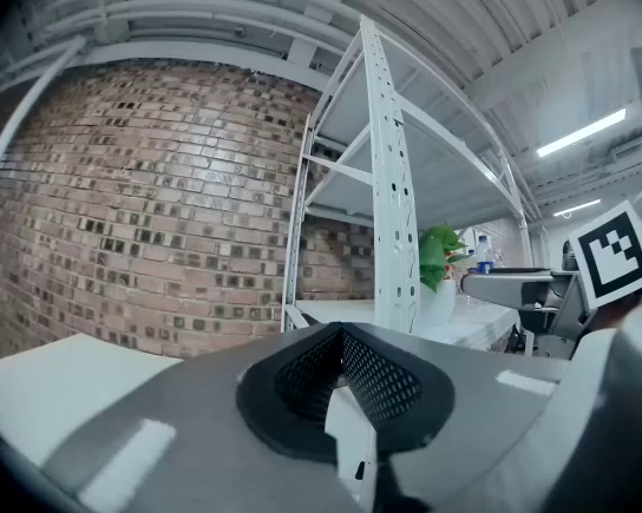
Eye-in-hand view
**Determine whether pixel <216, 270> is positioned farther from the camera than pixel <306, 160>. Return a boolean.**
False

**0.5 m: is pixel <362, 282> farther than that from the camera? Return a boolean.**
True

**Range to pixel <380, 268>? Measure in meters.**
The camera is 0.19 m from pixel <380, 268>.

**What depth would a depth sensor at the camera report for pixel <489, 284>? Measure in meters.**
0.20 m or so.

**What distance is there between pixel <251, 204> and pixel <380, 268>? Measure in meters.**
~0.70 m

